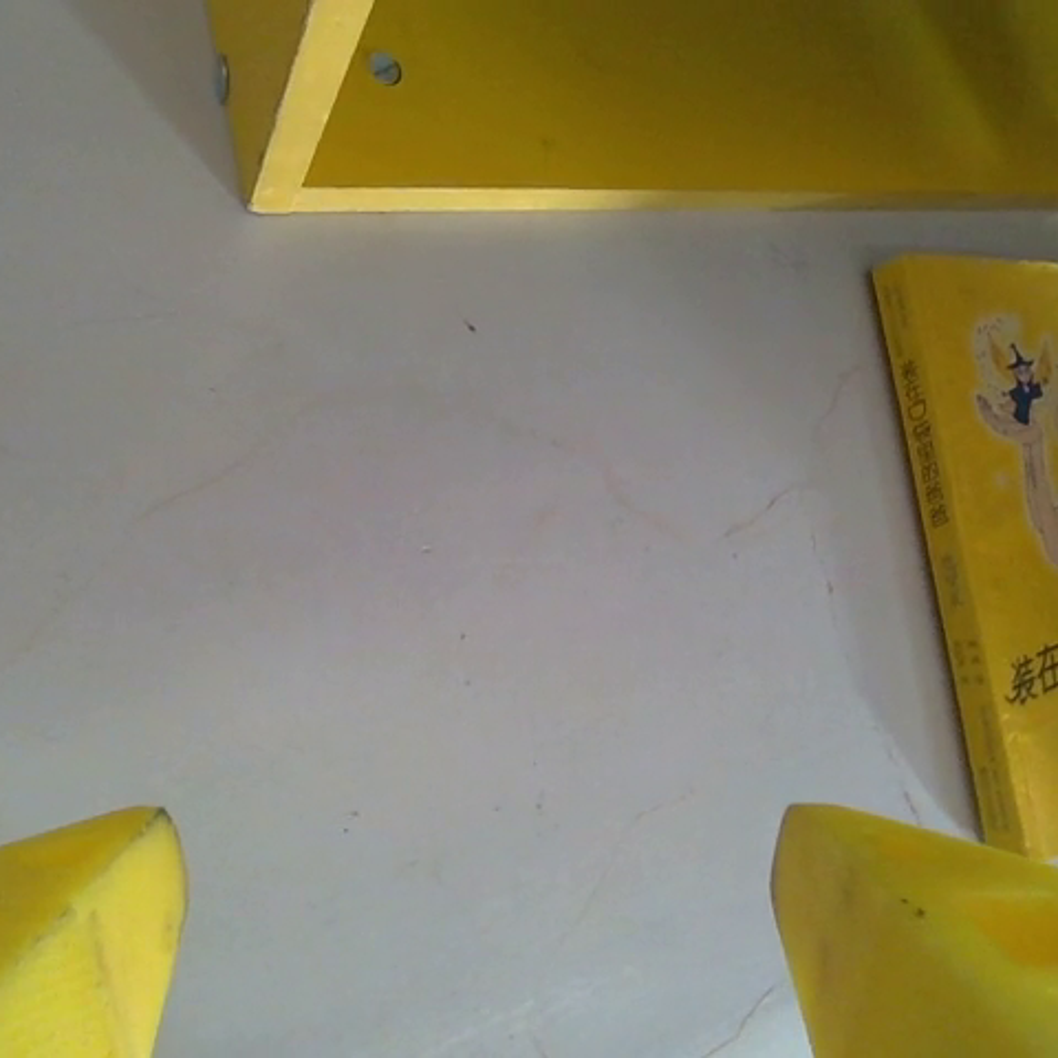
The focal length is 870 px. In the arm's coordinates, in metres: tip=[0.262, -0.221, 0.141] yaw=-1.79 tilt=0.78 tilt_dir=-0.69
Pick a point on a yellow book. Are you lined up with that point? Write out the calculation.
Yellow book: at (1028, 364)
Spot straight below the gripper: (263, 789)
Error right in the picture ≈ 0.272 m
Error up in the picture ≈ 0.142 m
Picture right, in the arm's axes = (cos(yaw), sin(yaw)) = (cos(-1.79), sin(-1.79)) = (-0.217, -0.976)
Picture up, in the arm's axes = (-sin(yaw), cos(yaw)) = (0.976, -0.217)
Move = error right × picture right + error up × picture up = 0.272 × (-0.217, -0.976) + 0.142 × (0.976, -0.217) = (0.080, -0.296) m
Target = tip + move = (0.262, -0.221) + (0.080, -0.296) = (0.342, -0.517) m
Distance to move = √(0.080² + (-0.296)²) = 0.307 m
Lined up (within 0.02 m)? 0.307 ≥ 0.02, so no
